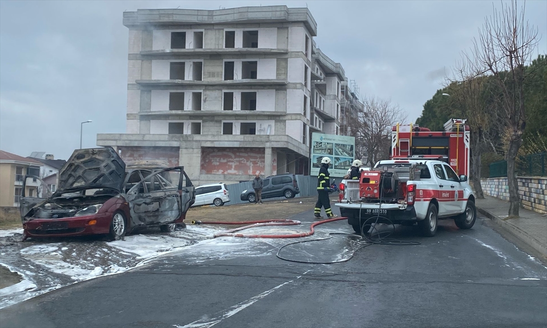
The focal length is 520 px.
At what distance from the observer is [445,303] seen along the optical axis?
618cm

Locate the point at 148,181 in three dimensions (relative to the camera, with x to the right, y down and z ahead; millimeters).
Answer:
(-2827, 393, 11875)

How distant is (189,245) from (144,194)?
64.0 inches

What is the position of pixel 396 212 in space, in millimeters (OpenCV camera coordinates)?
(2671, 1047, 11344)

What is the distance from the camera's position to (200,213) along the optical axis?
1973 cm

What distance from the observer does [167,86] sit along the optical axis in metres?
51.3

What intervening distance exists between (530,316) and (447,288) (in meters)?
1.35

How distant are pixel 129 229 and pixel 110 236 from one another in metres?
0.69

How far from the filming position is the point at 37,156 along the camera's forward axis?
68500mm

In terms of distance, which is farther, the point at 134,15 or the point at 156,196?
the point at 134,15

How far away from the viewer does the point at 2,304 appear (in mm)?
6312

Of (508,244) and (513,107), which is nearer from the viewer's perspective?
(508,244)

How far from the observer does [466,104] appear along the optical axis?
24578 millimetres

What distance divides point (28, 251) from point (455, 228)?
10323mm

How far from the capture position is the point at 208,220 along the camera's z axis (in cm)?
1559

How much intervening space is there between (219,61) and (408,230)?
4009cm

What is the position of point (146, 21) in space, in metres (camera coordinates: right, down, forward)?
(-5.54, -6.22, 22.84)

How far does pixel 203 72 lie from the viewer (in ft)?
166

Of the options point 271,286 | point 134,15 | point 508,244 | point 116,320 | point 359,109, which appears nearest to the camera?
point 116,320

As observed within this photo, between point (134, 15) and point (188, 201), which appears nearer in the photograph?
point (188, 201)

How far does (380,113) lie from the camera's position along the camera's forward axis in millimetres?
45688

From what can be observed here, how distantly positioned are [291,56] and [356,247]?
40703 mm

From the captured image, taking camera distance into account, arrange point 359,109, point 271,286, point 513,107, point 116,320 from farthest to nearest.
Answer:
point 359,109
point 513,107
point 271,286
point 116,320
